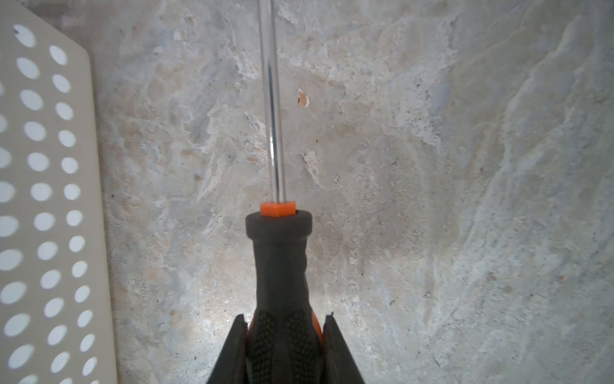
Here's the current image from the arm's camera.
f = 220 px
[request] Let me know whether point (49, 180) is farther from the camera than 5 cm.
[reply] Yes.
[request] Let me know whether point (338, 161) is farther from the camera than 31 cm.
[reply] No.
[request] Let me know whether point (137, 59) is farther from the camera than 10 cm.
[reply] Yes.
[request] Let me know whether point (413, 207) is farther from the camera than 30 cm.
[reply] No.
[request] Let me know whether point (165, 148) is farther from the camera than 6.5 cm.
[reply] Yes.
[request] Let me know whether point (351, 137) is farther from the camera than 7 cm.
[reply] Yes.
